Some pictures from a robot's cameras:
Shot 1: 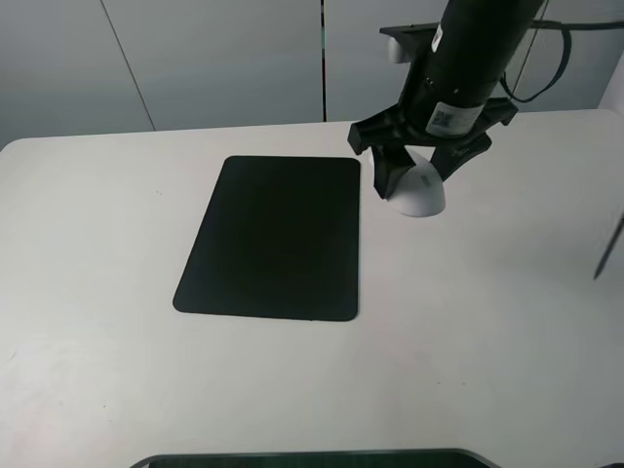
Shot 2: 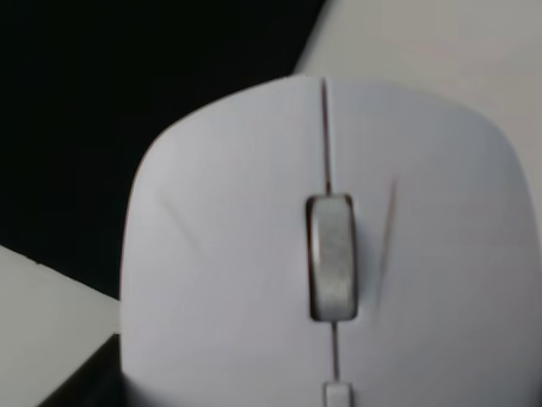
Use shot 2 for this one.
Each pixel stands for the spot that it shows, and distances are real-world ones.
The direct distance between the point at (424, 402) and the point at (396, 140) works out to three centimetres.
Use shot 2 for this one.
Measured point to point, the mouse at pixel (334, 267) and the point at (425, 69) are nineteen centimetres apart.
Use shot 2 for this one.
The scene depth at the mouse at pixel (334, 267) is nine centimetres.
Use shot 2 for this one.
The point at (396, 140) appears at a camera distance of nine centimetres.
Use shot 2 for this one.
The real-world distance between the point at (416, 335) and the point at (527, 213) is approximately two centimetres.
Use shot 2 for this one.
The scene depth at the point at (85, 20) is twenty-six centimetres.
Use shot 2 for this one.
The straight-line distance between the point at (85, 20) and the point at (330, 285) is twenty-one centimetres.
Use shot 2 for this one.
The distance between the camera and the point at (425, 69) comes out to twenty-six centimetres.
